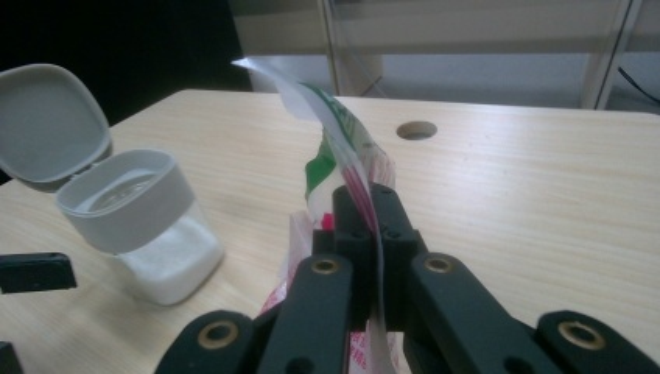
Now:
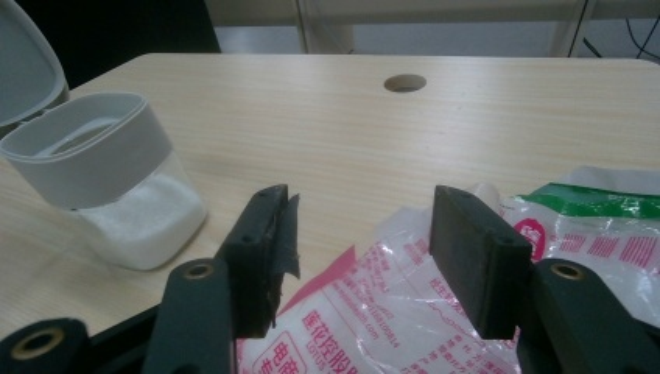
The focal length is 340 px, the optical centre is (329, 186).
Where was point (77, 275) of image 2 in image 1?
[108, 304]
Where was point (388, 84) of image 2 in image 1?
[400, 131]
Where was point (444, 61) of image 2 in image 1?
[456, 109]
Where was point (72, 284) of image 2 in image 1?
[104, 312]
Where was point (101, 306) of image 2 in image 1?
[127, 335]
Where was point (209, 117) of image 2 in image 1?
[233, 157]
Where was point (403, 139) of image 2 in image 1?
[409, 189]
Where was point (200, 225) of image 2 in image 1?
[215, 265]
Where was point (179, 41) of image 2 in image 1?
[215, 72]
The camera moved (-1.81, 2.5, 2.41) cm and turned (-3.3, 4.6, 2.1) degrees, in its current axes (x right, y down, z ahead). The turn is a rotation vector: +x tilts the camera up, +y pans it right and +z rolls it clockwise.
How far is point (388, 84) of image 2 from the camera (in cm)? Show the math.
Match in image 1: (400, 131)
Lens distortion: small
With the camera's turn undone = (400, 131) rotated by (3.3, -4.6, -2.1) degrees = (370, 109)
Parallax in y = 109 - 84 = 25 px
Pixels from centre = 109 - 186 = -77 px
Depth = (focal length * move down - pixels from centre * move ahead) / parallax = (340 * 2.5 - (-77) * 2.41) / 25 = (850 - (-185.57)) / 25 = 1035.57 / 25 = 41.4 cm
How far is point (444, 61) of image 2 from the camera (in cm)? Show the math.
Match in image 1: (456, 109)
Lens distortion: small
With the camera's turn undone = (456, 109) rotated by (3.3, -4.6, -2.1) degrees = (424, 86)
Parallax in y = 86 - 61 = 25 px
Pixels from centre = 86 - 186 = -100 px
Depth = (focal length * move down - pixels from centre * move ahead) / parallax = (340 * 2.5 - (-100) * 2.41) / 25 = (850 - (-241)) / 25 = 1091 / 25 = 43.6 cm
